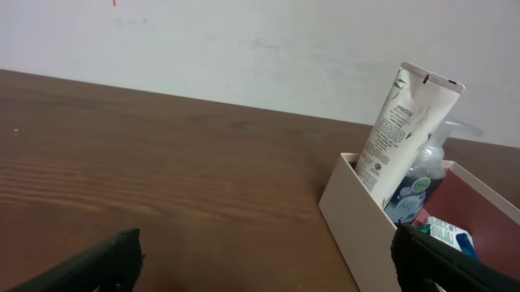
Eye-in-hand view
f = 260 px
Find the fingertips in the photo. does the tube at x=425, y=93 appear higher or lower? higher
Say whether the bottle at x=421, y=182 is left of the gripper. no
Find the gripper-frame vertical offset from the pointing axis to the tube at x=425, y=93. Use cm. up: 0.9
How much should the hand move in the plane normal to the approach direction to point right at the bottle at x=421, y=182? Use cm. right: 19.1, then down: 10.4
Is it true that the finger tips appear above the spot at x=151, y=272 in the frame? yes
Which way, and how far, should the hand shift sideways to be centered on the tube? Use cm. right: 15.3
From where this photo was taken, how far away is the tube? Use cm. 24.4
